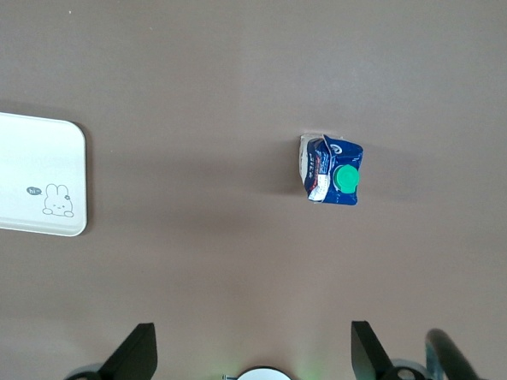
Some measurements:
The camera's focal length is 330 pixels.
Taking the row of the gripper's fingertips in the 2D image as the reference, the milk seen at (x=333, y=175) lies above it.
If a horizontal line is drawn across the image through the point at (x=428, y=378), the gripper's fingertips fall above it.
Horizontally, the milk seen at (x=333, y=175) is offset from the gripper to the right.
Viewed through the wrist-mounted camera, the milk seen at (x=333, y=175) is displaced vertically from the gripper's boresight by 3 inches up.
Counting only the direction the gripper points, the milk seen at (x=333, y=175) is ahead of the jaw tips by 10 inches.
